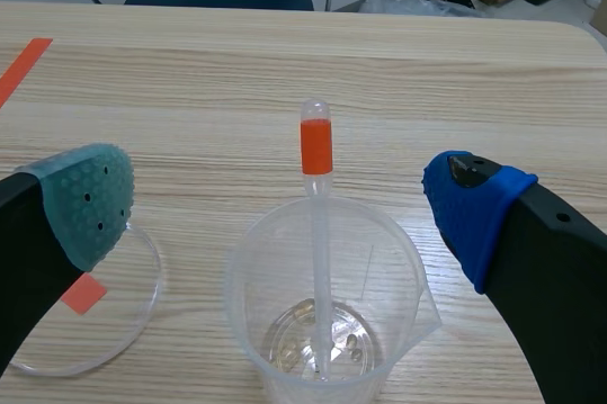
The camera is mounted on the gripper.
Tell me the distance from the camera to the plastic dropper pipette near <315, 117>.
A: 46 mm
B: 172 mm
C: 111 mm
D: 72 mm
B: 172 mm
